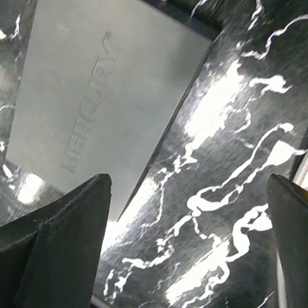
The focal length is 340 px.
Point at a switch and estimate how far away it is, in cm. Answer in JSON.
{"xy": [93, 90], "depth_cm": 20.8}
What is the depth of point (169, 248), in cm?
29.4
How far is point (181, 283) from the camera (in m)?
0.311
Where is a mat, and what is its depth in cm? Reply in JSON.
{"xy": [232, 142], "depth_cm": 23.0}
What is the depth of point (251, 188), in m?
0.243
